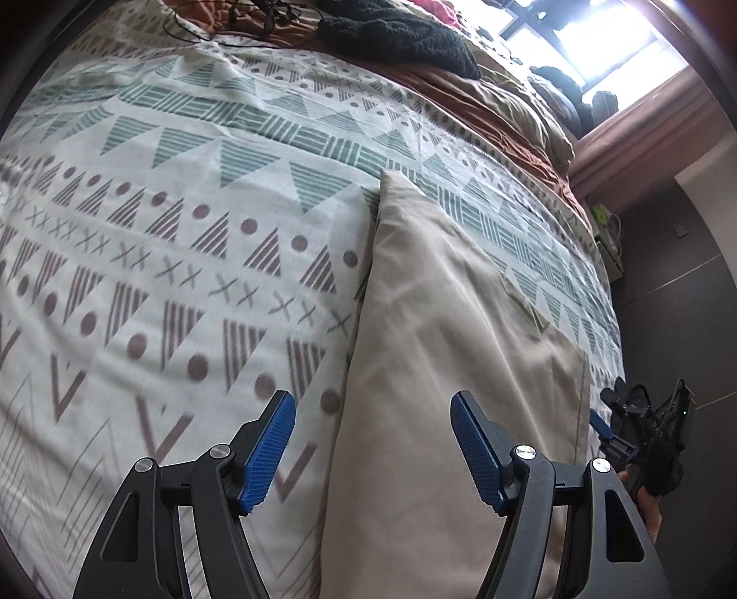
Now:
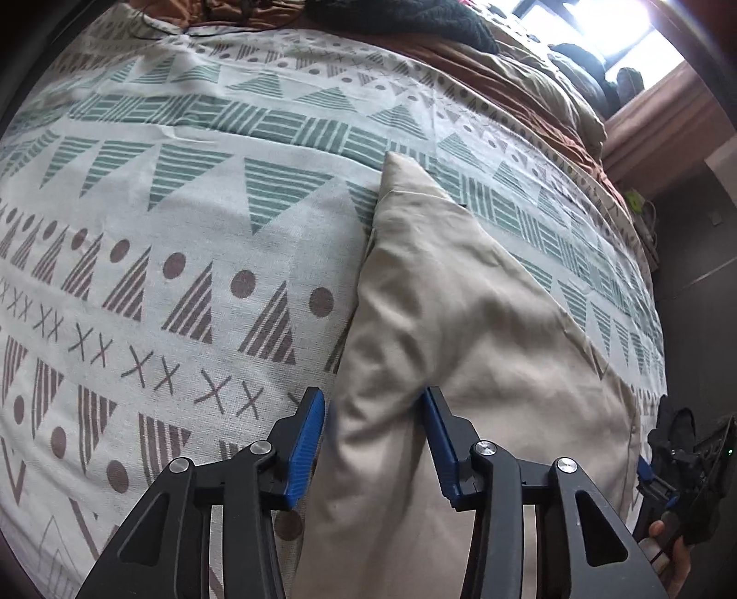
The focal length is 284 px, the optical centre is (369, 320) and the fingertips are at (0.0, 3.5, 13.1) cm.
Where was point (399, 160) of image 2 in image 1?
[393, 175]
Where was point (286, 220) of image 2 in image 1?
[324, 207]
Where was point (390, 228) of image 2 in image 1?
[391, 220]
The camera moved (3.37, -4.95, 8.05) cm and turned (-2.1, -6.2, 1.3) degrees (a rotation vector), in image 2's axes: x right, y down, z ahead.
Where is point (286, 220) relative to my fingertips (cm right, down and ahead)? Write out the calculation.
Same point in image 1: (324, 207)
Lens distortion: small
Corrected for the turn = (324, 207) rotated by (2.1, 6.2, -1.3) degrees = (352, 197)
Parallax in x = 352 - 286 = 66 px
Pixels from centre = 352 - 369 = -17 px
Depth = (focal length × move right - pixels from centre × move ahead) / parallax = (284 × 3.37 - (-17) × 8.05) / 66 = (957.08 - (-136.85)) / 66 = 1093.93 / 66 = 16.6 cm
Right of the camera ≈ -5.2 cm
Down from the camera ≈ -6.3 cm
From the fingertips = (right, down, depth) - fingertips = (-5.2, -6.3, 16.6) - (0.0, 3.5, 13.1) = (-5.2, -9.8, 3.5) cm
Between the fingers? no
